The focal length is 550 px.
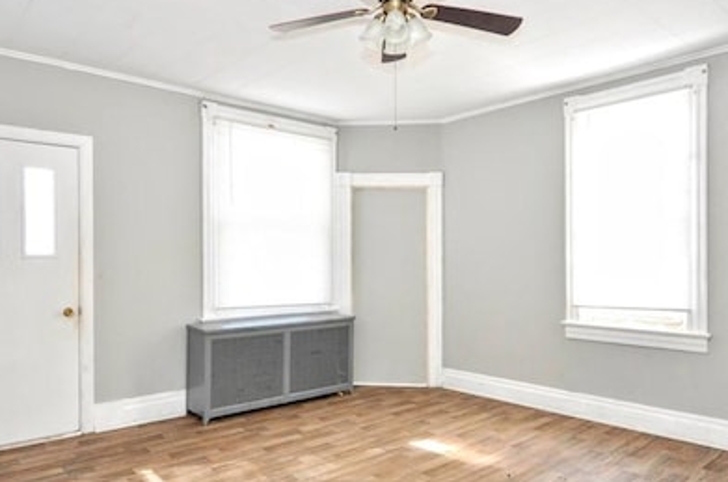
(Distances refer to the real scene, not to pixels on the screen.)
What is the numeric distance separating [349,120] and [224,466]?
3.48 m

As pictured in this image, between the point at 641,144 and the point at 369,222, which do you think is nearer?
the point at 641,144

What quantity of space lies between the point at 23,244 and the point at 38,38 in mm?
1369

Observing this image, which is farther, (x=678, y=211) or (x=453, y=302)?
(x=453, y=302)

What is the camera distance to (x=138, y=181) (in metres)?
4.39

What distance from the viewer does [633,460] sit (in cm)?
347

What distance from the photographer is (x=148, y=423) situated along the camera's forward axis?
4300 millimetres

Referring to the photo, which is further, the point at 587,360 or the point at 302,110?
the point at 302,110

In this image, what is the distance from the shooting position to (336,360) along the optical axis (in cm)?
508

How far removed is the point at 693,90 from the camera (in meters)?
3.85

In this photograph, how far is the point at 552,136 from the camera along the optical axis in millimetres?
4717

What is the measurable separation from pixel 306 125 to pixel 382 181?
0.93 metres

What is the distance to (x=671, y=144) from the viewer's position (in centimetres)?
398

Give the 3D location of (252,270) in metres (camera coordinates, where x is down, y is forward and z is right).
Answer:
(0.28, 5.04, -1.02)

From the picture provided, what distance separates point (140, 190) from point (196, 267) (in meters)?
0.76

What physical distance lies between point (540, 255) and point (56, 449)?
3.98 m

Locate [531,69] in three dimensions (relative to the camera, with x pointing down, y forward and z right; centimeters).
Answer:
(-127, 414, 125)

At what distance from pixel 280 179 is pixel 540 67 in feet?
8.14

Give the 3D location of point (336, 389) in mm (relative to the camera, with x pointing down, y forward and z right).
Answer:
(1386, 5055, -258)

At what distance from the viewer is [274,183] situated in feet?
17.0

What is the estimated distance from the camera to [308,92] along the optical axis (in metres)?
4.68
